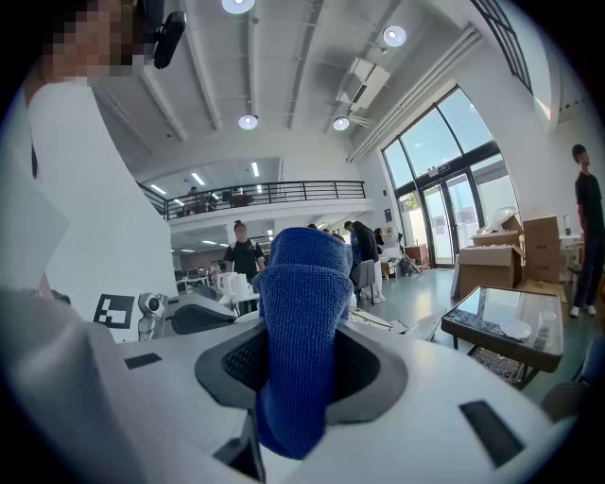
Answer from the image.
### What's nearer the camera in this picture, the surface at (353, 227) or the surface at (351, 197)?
The surface at (353, 227).

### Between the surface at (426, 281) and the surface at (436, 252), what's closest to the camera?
The surface at (426, 281).

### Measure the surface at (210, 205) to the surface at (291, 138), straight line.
~3.98 meters.

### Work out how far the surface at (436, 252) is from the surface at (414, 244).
~0.78 meters.

